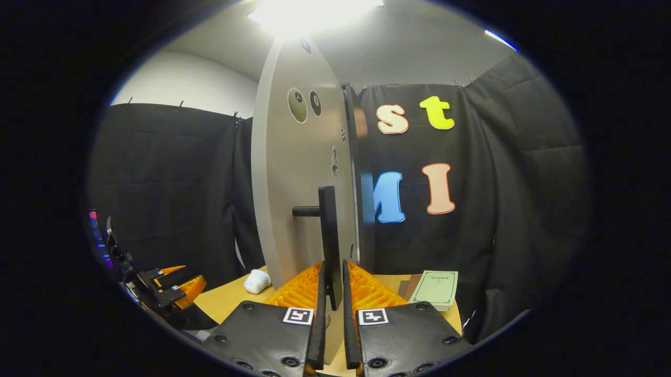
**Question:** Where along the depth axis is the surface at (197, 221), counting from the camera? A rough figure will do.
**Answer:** 34 in.

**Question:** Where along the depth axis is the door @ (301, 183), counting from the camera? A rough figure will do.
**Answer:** 6 in.

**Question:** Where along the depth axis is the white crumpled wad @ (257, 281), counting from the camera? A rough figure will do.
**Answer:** 25 in.

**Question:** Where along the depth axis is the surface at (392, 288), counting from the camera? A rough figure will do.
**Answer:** 27 in.

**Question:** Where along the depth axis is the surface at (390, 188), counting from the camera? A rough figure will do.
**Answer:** 32 in.

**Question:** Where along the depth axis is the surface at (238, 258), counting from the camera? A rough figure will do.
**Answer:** 36 in.

